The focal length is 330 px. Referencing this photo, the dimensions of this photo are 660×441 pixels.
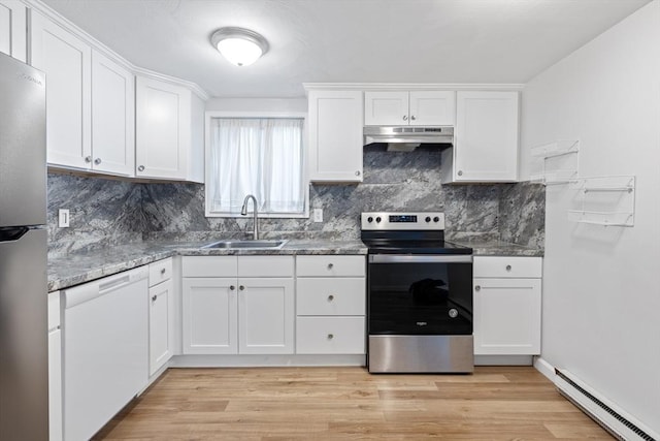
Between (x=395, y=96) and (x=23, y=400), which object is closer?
(x=23, y=400)

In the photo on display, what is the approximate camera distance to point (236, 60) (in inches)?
77.1

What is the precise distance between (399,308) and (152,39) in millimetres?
2323

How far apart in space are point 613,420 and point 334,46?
256 cm

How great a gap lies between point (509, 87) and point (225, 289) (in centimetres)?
269

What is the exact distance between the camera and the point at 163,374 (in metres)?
2.33

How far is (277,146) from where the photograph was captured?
9.77ft

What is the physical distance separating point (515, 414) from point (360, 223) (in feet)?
5.61

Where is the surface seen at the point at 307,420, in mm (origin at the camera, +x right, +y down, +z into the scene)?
(-124, 1118, 1822)

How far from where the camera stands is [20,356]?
113cm

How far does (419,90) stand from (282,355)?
7.56 feet

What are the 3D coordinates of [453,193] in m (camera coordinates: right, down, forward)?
(1.11, -0.24, 2.93)

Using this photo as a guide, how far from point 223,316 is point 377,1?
2160mm

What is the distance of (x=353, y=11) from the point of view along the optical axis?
163 centimetres

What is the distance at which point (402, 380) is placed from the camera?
223cm

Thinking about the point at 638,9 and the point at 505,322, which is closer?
the point at 638,9

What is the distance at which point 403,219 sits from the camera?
2.86m

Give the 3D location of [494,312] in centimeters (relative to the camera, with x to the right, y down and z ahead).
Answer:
(120, 67, 237)

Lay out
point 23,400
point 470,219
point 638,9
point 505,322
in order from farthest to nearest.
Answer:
point 470,219, point 505,322, point 638,9, point 23,400

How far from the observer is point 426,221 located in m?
2.87

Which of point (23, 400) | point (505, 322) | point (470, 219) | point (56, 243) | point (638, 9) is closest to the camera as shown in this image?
point (23, 400)

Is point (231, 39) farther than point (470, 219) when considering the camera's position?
No

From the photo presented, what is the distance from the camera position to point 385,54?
6.82 feet
